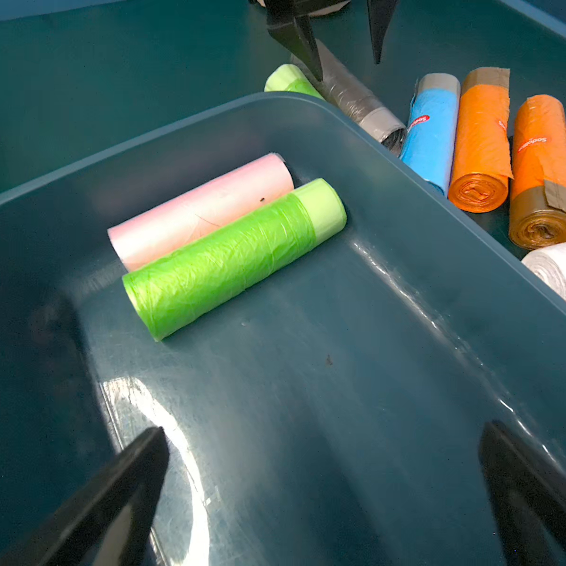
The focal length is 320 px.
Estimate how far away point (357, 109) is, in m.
0.290
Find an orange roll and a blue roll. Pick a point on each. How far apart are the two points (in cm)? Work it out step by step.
Orange roll: pixel (481, 166), depth ≈ 26.3 cm
Blue roll: pixel (428, 150), depth ≈ 27.0 cm
Difference in the image plane ≈ 4.4 cm
Depth difference = 27.0 - 26.3 = 0.7 cm
Straight-line distance = sqrt(difference in the image plane^2 + depth difference^2) = sqrt(4.4^2 + 0.7^2) = 4.5 cm
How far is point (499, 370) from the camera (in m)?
0.201
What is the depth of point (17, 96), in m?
0.332
